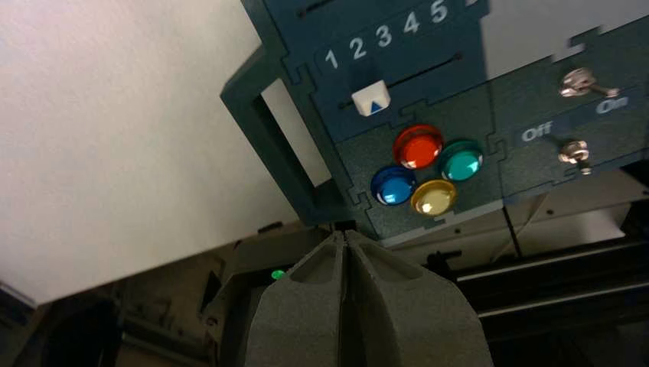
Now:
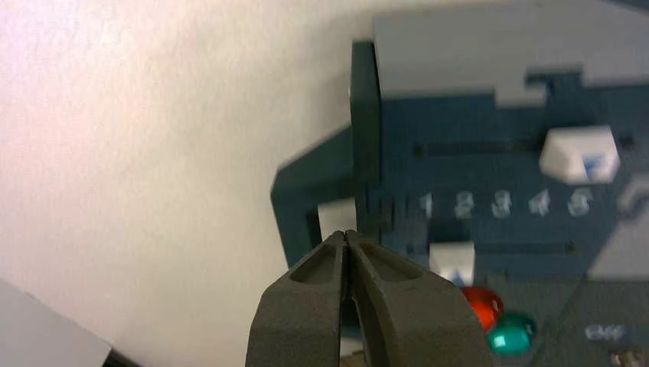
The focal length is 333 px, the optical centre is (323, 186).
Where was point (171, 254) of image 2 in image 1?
[23, 48]
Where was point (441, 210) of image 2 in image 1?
moved
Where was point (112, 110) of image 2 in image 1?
out of view
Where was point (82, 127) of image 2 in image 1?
out of view
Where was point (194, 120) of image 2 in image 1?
out of view
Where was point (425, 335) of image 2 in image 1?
on the gripper
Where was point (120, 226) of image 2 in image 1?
out of view
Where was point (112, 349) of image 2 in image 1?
out of view
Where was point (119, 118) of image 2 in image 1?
out of view
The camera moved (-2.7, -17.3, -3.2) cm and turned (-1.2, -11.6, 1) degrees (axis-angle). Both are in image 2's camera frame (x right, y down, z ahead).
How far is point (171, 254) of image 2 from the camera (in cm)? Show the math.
In image 1: (23, 48)
Lens distortion: small
Corrected for the turn = (23, 48) rotated by (1.2, 11.6, -1) degrees = (124, 64)
Disparity in y = 64 - 254 = -190 px
Pixels from centre = 64 - 186 = -122 px
Depth = (focal length * move down - pixels from centre * move ahead) / disparity = (333 * (-17.3) - (-122) * (-3.2)) / (-190) = (-5760.9 - 390.4) / (-190) = -6151.3 / (-190) = 32.4 cm
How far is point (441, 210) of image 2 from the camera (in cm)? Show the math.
In image 1: it moved, so can't triangulate
Depth ~ 14.0 cm
